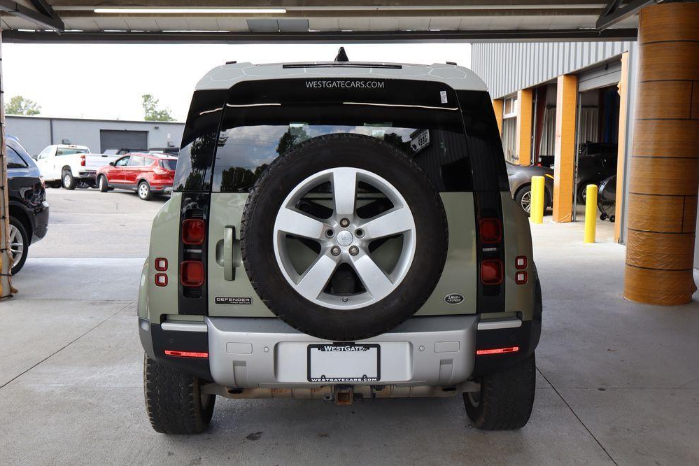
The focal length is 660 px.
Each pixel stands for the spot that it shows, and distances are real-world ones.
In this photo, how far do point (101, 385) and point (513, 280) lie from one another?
2.81 metres

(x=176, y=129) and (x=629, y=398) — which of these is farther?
(x=176, y=129)

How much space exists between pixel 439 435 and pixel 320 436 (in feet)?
2.09

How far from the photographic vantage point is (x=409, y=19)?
330 inches

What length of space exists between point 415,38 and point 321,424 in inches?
250

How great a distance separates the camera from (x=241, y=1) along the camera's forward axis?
25.1ft

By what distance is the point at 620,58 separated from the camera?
1225 cm

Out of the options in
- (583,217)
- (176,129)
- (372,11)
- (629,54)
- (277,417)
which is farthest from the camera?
(176,129)

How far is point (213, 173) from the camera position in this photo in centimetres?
299

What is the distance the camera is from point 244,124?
3010 millimetres

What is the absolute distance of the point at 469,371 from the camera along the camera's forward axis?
304cm

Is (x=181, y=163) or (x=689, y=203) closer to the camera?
(x=181, y=163)

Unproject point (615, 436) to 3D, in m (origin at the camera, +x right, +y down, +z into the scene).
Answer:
(1.43, 1.09, 3.56)

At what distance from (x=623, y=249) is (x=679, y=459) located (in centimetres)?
797

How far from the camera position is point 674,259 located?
671cm

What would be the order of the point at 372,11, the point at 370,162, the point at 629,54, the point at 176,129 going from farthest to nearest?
1. the point at 176,129
2. the point at 629,54
3. the point at 372,11
4. the point at 370,162

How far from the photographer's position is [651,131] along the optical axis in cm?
662

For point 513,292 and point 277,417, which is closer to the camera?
point 513,292

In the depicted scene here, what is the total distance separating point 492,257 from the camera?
3047 mm

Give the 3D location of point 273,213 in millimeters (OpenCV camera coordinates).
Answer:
(-314, -82, 2721)

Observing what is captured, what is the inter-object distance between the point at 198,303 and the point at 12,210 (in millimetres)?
6472

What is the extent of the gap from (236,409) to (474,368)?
164 cm

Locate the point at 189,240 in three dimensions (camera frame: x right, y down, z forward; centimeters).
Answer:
(-72, 3, 299)
